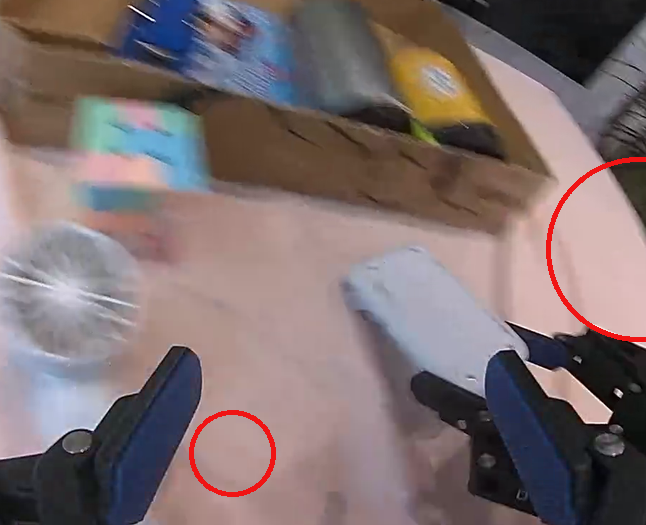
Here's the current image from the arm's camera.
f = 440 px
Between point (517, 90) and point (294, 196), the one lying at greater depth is point (517, 90).
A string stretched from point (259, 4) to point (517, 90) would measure 52.0 cm.
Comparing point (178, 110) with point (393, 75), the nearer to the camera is point (178, 110).
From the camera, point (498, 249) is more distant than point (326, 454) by 16.9 cm.
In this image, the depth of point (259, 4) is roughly 43.4 cm.
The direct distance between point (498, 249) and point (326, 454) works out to 25.4 cm.
